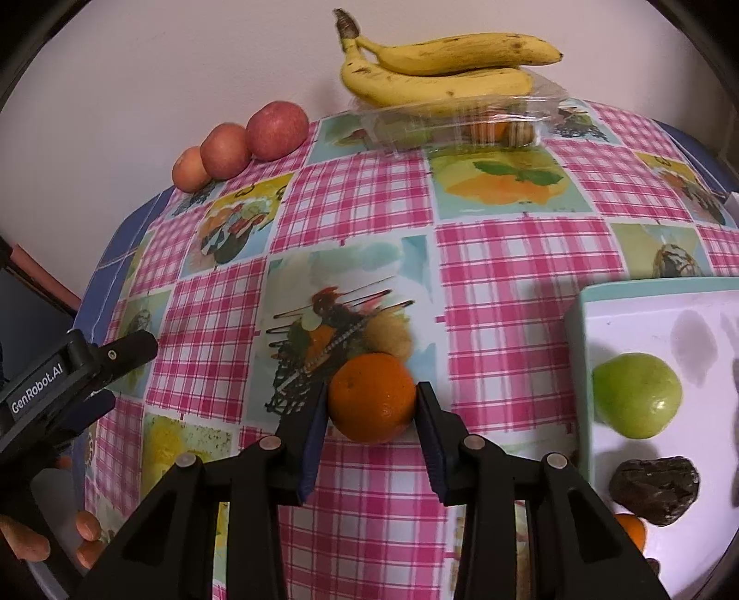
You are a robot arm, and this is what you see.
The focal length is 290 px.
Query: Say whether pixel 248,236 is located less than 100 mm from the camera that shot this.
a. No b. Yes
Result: a
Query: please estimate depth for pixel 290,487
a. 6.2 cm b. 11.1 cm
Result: a
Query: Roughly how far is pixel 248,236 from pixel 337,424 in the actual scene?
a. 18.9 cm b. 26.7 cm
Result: a
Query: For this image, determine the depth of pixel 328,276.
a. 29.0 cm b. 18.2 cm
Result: b
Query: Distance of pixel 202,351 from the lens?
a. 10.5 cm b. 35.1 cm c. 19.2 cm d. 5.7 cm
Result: c
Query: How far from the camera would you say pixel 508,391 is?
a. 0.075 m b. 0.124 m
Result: b
